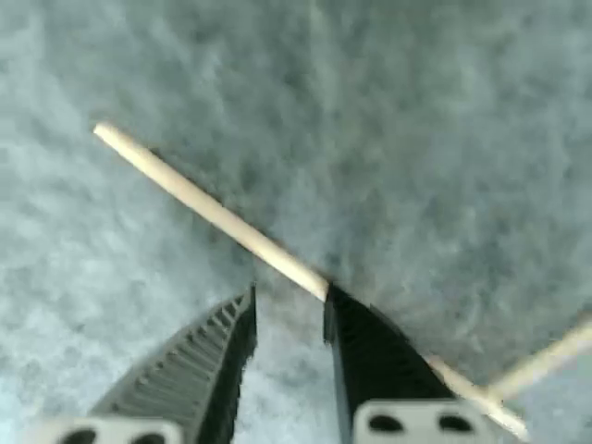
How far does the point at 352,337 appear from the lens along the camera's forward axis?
0.326 ft

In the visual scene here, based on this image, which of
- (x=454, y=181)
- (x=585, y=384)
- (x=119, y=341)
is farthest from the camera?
(x=585, y=384)

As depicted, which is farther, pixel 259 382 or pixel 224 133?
pixel 259 382

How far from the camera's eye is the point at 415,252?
0.118 m

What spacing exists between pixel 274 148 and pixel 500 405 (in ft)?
0.428

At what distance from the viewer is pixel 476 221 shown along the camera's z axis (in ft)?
0.375

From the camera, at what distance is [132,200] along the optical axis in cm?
10.4

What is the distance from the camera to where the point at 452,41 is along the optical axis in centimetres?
9.0

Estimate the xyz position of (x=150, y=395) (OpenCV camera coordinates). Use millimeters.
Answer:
(-28, 34, 82)

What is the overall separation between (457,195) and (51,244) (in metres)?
0.107

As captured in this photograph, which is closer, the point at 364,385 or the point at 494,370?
the point at 364,385

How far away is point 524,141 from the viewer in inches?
4.07

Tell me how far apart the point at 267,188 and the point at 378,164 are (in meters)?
0.028

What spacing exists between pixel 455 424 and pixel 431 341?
6.6cm

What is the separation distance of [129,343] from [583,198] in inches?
5.38

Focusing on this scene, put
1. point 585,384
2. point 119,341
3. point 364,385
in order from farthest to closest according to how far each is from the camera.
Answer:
point 585,384, point 119,341, point 364,385

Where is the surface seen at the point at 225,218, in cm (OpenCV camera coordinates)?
(-1.8, -0.1, 10.9)

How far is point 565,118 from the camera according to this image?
10.1 centimetres

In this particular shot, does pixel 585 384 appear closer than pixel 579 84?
No

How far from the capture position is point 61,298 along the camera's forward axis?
119 mm

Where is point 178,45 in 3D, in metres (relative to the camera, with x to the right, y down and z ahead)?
(-0.024, -0.037, 0.088)

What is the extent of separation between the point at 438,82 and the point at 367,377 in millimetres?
66

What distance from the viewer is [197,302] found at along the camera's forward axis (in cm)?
12.2
